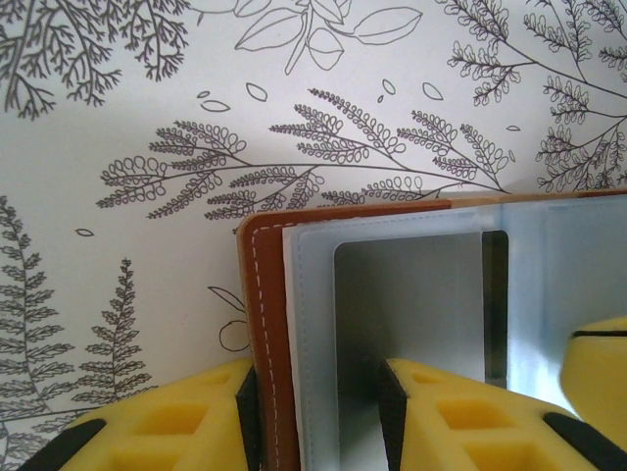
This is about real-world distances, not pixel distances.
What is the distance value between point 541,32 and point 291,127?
83 mm

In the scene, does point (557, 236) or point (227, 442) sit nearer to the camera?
point (227, 442)

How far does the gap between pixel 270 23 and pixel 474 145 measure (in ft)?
0.210

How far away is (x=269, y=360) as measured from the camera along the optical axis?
0.081m

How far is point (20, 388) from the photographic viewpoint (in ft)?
0.262

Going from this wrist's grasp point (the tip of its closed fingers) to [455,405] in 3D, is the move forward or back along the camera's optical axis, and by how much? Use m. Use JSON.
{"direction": "back", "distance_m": 0.025}

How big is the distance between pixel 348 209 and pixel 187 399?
50mm

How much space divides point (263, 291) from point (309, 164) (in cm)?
3.5

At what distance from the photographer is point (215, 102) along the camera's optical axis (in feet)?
0.285

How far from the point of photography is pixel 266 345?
8.1 cm

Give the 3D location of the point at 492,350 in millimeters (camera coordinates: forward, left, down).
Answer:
(104, -48, 32)

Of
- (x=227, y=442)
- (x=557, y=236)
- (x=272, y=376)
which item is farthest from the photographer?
(x=557, y=236)

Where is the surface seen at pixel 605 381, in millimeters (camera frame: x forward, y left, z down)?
(83, -63, 32)

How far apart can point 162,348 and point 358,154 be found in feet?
0.219

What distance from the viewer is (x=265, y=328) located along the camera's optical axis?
0.262ft

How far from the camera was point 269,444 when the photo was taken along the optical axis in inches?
3.31

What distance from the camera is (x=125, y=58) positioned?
8.1cm

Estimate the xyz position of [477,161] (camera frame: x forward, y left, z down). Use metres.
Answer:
(0.110, -0.046, -0.022)

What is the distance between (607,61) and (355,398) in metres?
0.131

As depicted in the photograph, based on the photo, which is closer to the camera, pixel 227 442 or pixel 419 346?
pixel 227 442

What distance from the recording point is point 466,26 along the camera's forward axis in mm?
105

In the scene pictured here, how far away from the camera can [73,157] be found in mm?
79

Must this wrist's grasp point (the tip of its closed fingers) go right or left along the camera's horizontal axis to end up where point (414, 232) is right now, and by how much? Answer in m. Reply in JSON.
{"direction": "right", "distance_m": 0.021}

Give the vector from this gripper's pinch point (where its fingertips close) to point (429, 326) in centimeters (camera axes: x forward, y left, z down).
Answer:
(0.3, -2.7, -1.2)

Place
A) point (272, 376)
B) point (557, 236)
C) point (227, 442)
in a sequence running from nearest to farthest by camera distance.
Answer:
point (227, 442) → point (272, 376) → point (557, 236)

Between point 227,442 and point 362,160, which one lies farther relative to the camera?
point 362,160

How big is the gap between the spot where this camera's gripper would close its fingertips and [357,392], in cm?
0.9
